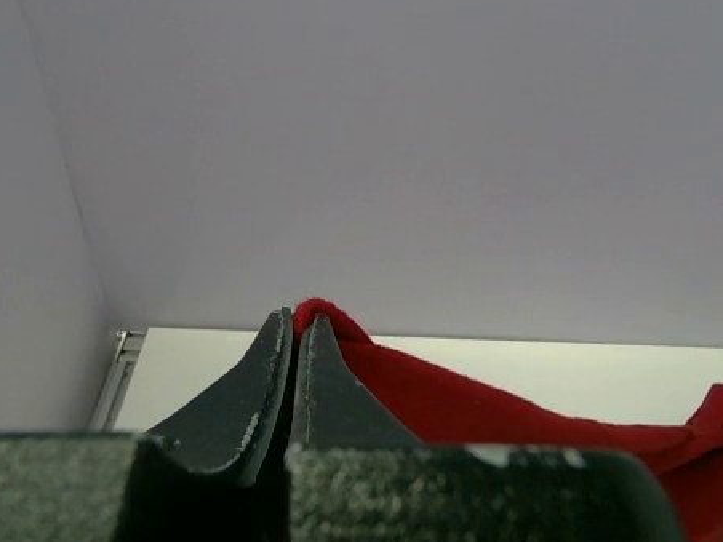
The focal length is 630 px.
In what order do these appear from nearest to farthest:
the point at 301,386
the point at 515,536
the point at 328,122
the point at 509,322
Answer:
1. the point at 515,536
2. the point at 301,386
3. the point at 328,122
4. the point at 509,322

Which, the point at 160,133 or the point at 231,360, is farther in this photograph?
the point at 231,360

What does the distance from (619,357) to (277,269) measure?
447mm

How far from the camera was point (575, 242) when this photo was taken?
722 mm

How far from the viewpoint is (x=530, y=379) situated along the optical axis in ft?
2.552

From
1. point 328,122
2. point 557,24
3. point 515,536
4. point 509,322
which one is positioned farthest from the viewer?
point 509,322

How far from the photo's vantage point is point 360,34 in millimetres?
561

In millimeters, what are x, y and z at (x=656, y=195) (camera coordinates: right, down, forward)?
(314, -81, 681)

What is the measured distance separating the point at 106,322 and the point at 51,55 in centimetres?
34.6

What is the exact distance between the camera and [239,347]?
0.788 metres

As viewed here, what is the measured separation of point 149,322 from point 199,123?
12.00 inches

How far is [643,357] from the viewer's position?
817mm

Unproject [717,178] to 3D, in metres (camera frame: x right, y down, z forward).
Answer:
(0.370, -0.097, 0.666)

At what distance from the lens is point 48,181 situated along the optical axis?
61.7 centimetres

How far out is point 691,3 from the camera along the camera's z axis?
0.545 meters

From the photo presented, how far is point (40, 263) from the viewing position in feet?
1.983

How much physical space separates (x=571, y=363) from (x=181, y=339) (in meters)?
0.493

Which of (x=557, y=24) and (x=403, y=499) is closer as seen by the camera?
(x=403, y=499)

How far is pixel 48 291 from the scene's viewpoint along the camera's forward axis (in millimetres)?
626

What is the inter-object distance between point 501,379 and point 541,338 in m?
0.093

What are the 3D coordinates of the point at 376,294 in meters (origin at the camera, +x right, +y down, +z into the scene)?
(0.018, 0.029, 0.775)

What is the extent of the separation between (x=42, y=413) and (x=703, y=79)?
0.719 meters

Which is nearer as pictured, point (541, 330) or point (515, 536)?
point (515, 536)
